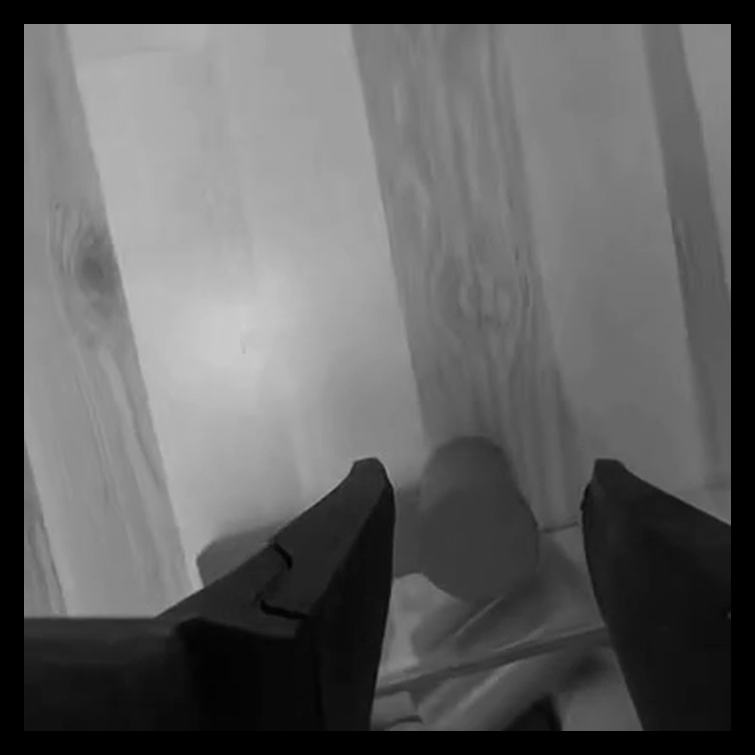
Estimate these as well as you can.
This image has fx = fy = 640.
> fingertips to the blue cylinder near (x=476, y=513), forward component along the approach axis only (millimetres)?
35 millimeters.
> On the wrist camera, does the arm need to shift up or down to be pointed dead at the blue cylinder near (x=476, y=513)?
Down.
